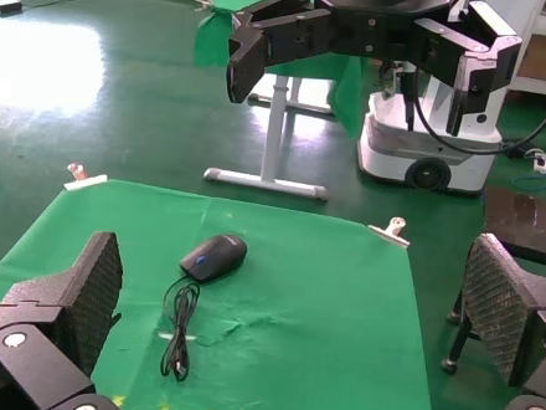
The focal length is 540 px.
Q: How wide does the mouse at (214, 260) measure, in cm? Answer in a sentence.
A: The true width of the mouse at (214, 260) is 5.8cm.
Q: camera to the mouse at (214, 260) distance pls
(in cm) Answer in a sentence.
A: From the lens, the mouse at (214, 260) is about 77.3cm away.
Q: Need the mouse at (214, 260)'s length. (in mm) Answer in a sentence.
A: The physical length of the mouse at (214, 260) comes to roughly 100mm.
